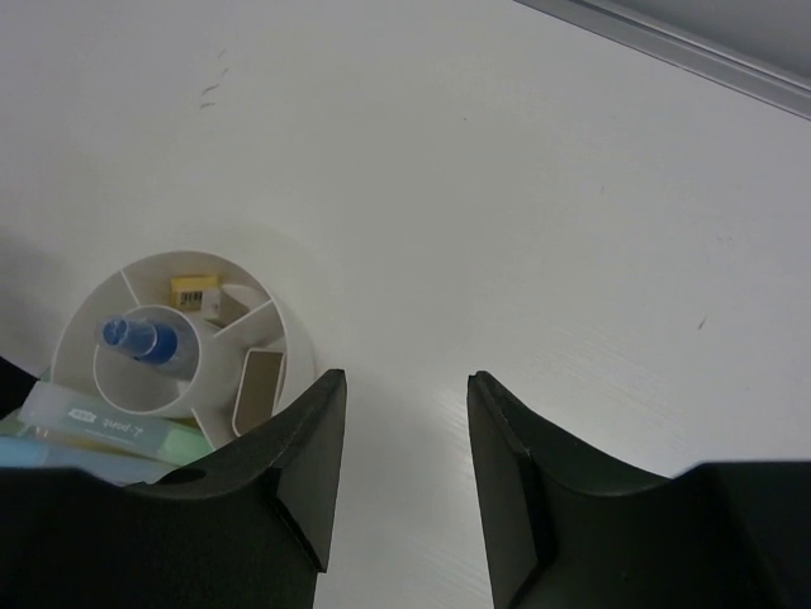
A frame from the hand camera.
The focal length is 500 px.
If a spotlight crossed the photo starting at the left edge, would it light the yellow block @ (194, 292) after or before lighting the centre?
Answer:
before
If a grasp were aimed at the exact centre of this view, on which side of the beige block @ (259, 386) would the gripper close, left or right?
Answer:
right
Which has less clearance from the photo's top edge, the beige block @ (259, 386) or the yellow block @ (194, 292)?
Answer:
the yellow block
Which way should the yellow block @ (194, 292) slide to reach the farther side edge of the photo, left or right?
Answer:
right
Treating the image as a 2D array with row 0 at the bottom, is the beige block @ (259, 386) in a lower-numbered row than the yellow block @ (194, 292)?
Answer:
yes
